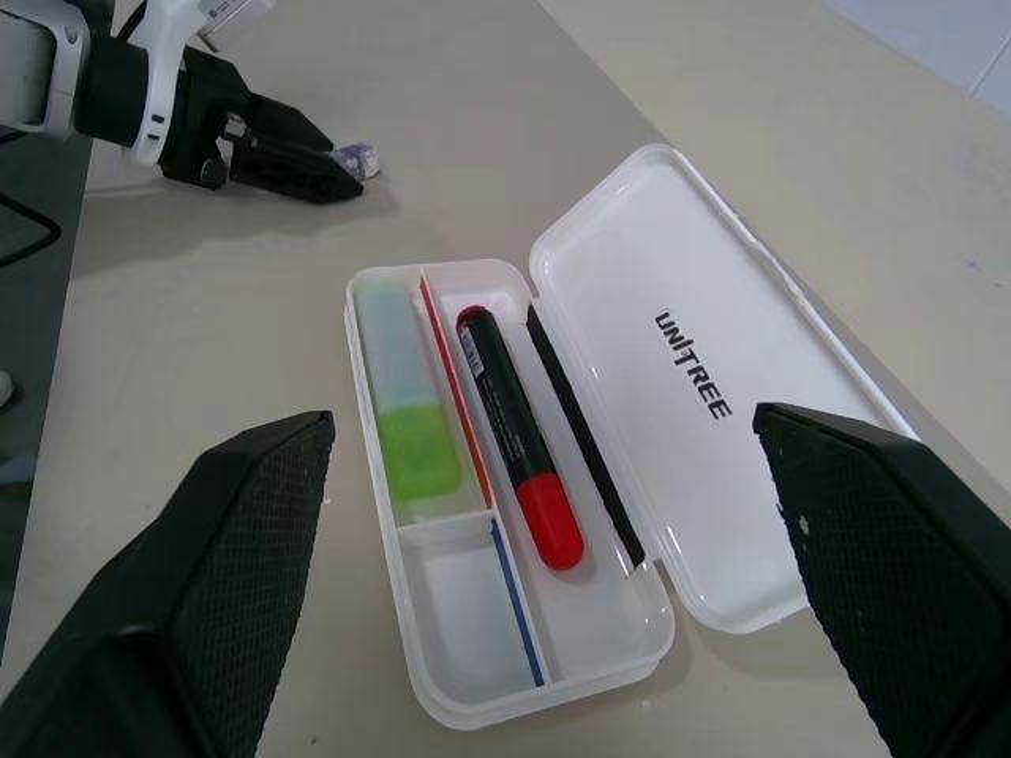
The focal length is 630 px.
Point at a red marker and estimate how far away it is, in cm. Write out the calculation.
Position in the image: (515, 433)
Edge pixels: (500, 446), (540, 430)
Size in pixels = sqrt((540 - 500)**2 + (446 - 430)**2) = 43 px
True size ~ 1.7 cm
Depth = focal length * true size / size in pixels = 630 * 1.7 / 43 = 24.9 cm
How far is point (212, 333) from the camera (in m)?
0.279
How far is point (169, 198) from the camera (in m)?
0.343
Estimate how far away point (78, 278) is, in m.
0.298
